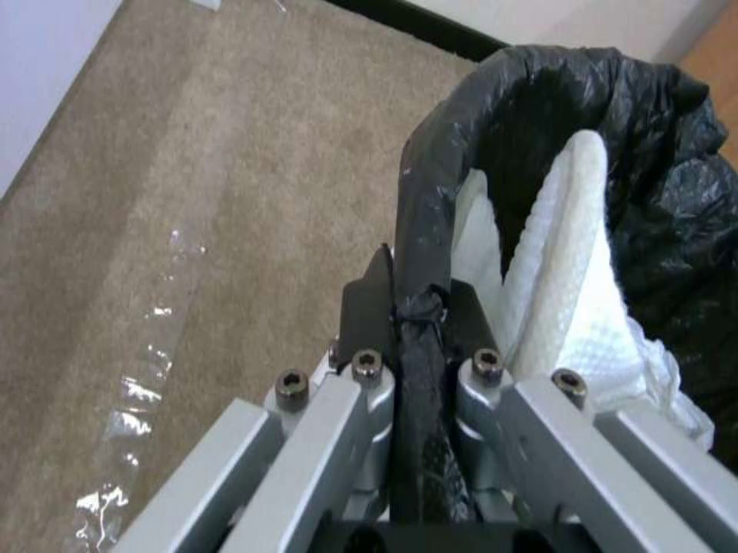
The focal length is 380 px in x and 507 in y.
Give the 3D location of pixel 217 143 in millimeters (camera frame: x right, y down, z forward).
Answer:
(-242, -157, 600)

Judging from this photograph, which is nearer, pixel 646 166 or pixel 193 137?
pixel 646 166

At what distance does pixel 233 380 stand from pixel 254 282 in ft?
0.35

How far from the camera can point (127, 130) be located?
569 mm

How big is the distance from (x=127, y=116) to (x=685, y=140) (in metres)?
0.67

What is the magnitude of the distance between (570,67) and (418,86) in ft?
2.19

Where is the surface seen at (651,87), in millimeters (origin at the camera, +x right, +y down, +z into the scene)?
(113, -56, 151)

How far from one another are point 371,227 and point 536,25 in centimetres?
50.7

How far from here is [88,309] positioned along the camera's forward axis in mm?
466

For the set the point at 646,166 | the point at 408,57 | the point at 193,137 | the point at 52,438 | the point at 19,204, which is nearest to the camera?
the point at 646,166

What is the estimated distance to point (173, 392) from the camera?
0.46m

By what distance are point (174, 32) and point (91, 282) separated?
0.37 metres

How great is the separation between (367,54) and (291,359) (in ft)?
1.65

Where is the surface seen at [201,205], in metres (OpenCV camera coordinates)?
(-0.248, -0.077, 0.555)

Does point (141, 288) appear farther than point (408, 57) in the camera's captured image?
No

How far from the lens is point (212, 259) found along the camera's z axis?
53.0cm

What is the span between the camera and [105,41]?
0.61 metres

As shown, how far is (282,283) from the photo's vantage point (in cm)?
54.5

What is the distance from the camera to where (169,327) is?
484mm

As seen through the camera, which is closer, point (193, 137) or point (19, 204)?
point (19, 204)

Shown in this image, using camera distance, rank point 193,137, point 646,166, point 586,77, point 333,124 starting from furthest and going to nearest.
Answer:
point 333,124
point 193,137
point 646,166
point 586,77

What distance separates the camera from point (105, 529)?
39.5cm

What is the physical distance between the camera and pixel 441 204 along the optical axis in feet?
0.39
